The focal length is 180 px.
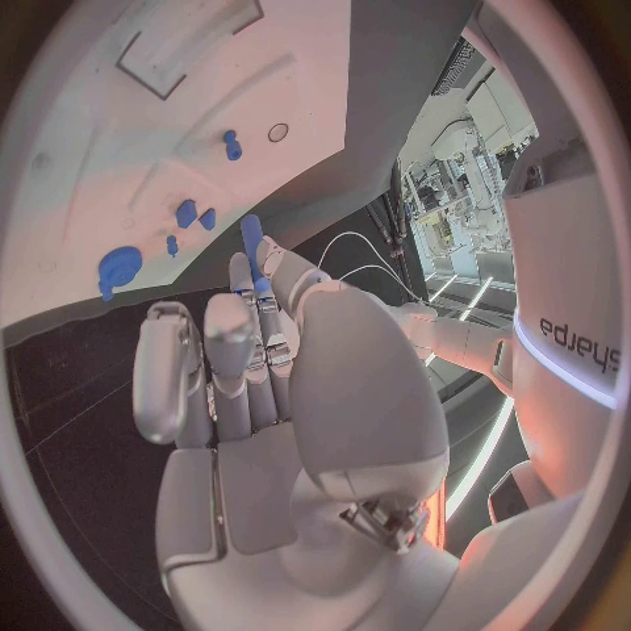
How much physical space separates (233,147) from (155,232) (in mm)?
133

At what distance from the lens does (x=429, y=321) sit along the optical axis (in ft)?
1.221

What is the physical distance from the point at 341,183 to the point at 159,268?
14.72 inches

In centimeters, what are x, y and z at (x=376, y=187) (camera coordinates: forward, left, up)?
(45.9, -20.3, 30.7)

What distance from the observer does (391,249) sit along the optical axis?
63.5cm

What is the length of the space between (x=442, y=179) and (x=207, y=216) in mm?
3841

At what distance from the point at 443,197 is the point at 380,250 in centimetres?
332.5

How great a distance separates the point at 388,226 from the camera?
64.8 centimetres

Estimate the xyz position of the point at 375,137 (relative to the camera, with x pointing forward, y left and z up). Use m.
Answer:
(0.221, -0.107, 0.230)

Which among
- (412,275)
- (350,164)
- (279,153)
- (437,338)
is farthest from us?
(412,275)

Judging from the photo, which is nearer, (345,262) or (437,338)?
(437,338)

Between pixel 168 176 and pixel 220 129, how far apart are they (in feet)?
0.192

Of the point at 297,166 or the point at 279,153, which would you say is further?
the point at 297,166

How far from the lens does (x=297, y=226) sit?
0.462 meters

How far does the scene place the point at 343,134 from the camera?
0.191m

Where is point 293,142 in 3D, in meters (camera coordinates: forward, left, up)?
(0.167, 0.017, 0.158)

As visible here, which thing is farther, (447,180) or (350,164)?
(447,180)

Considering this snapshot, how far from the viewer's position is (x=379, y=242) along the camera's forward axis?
0.641 meters

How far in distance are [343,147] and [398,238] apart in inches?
19.41

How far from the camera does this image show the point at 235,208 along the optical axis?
0.229 m

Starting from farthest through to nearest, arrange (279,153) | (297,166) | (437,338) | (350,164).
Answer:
(437,338) → (350,164) → (297,166) → (279,153)

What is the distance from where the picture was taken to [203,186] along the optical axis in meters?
0.150

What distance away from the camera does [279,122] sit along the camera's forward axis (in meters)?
0.131
